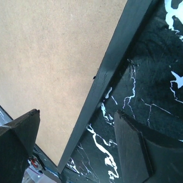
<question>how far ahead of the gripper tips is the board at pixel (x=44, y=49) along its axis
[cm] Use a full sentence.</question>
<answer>The along-axis distance from the fingertips to the board at pixel (x=44, y=49) works out to 9 centimeters.</answer>
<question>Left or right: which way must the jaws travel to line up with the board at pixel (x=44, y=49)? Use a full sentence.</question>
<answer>Horizontally, the board at pixel (x=44, y=49) is offset from the gripper to the left.</answer>
